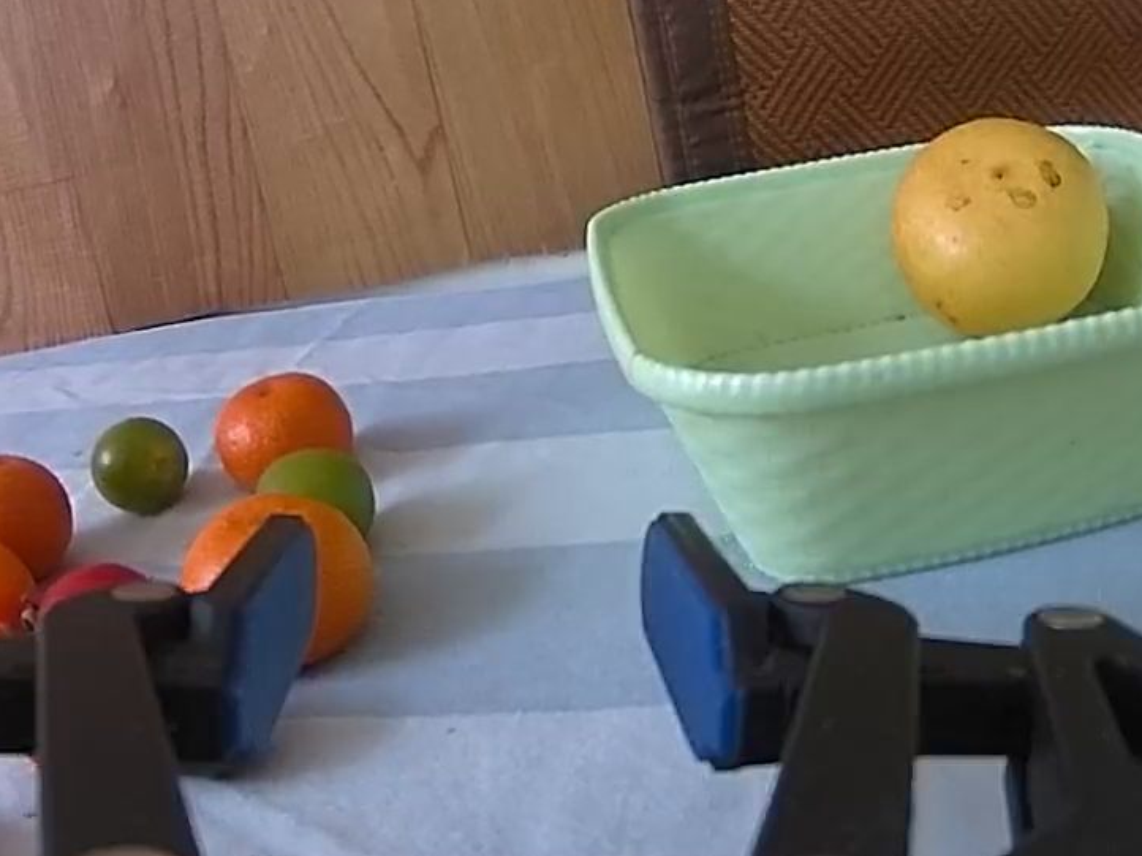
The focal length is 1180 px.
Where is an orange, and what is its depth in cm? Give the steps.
Location: (283, 415)
Endpoints: (215, 448), (342, 401)
Size in the image = sqrt((342 - 215)**2 + (448 - 401)**2) = 135 px
Real size ~ 3.8 cm
Depth = focal length * real size / size in the image = 1180 * 3.8 / 135 = 33.2 cm
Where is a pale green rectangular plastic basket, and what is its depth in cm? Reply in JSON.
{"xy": [856, 443], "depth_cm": 20.2}
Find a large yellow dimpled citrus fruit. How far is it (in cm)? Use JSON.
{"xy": [995, 208], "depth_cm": 29.2}
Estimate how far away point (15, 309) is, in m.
0.565
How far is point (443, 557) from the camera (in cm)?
27.4
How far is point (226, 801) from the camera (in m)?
0.198
